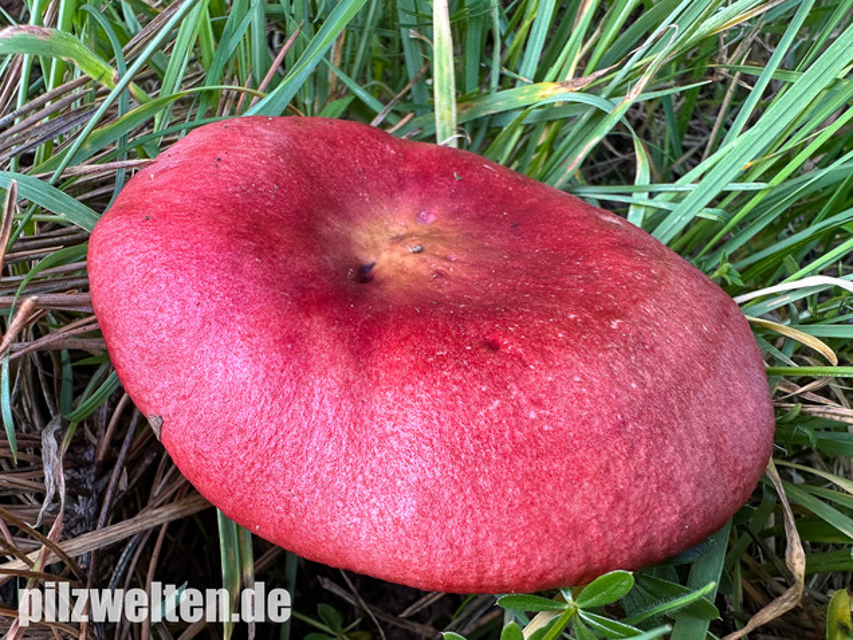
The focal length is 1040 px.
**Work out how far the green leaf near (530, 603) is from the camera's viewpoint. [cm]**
Roughly 16.6 cm

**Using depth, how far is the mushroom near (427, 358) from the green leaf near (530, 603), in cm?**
Roughly 4.2 cm

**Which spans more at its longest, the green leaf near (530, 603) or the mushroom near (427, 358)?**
The mushroom

